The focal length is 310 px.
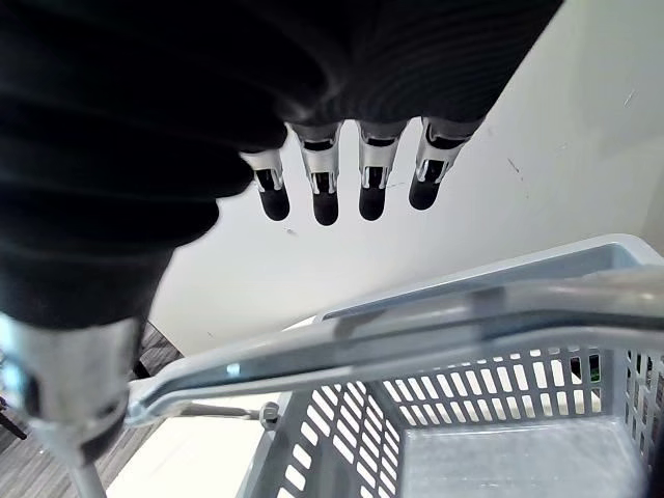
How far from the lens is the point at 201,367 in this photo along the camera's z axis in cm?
13.2

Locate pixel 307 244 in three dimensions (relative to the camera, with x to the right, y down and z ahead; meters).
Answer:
(-0.035, -0.036, 0.673)

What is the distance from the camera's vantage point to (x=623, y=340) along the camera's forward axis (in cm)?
8.3

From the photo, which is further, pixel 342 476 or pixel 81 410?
pixel 342 476

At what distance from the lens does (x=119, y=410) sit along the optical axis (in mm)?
105

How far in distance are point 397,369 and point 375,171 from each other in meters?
0.094

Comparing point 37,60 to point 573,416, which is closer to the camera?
point 37,60

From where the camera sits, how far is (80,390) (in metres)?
0.088

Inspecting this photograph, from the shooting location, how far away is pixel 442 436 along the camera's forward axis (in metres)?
0.358

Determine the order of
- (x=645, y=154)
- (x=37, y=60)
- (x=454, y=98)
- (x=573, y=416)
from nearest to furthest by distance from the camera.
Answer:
1. (x=37, y=60)
2. (x=454, y=98)
3. (x=573, y=416)
4. (x=645, y=154)

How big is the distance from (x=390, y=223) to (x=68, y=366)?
0.581 m

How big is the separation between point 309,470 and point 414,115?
0.849 ft

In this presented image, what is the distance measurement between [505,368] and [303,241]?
452 millimetres

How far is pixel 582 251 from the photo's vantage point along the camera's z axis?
0.746ft

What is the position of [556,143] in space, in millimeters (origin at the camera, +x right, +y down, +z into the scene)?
(372, -188, 499)

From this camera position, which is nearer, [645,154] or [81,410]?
[81,410]

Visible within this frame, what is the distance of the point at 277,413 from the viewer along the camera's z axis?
0.237 meters

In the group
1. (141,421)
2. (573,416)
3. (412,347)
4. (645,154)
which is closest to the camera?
(412,347)

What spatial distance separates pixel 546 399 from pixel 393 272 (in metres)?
0.379

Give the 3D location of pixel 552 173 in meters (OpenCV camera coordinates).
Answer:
(0.381, -0.146, 0.521)

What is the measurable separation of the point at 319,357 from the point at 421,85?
0.086 m

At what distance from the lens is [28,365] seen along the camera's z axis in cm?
7.0

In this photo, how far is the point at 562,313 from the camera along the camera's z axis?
8.7 cm
